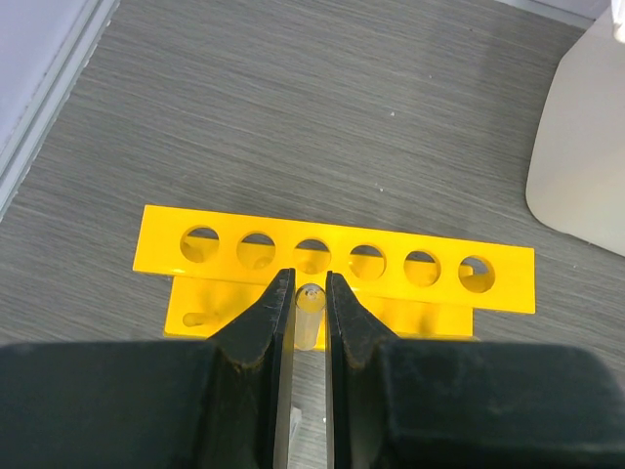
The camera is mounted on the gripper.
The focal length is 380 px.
Prompt: depth from camera for the surface at (435, 101)
Response: 345 millimeters

Prompt: depth from camera for the surface at (158, 225)
Response: 215 millimeters

Prompt: depth from camera for the surface at (241, 104)
Response: 334 millimeters

Prompt: depth from camera for the surface at (18, 194)
Response: 306 millimeters

